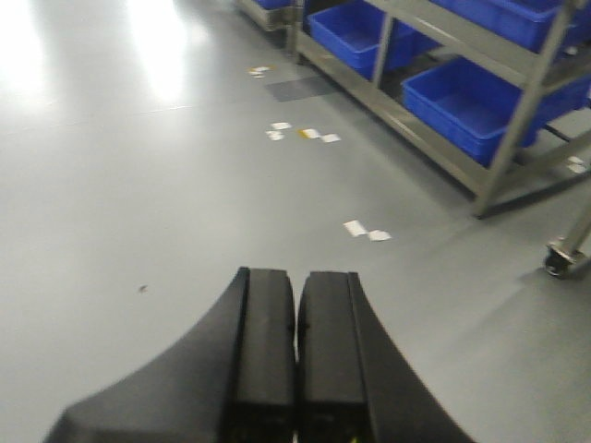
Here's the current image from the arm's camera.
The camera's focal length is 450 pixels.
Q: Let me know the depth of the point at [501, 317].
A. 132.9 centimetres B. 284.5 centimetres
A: A
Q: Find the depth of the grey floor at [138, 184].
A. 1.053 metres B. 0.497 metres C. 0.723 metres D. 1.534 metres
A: D
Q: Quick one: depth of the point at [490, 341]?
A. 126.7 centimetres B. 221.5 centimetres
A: A
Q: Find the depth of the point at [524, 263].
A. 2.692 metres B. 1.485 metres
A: B
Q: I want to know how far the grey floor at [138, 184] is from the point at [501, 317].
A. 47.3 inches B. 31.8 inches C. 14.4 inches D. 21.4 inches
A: A
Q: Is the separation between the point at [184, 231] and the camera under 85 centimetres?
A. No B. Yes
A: A
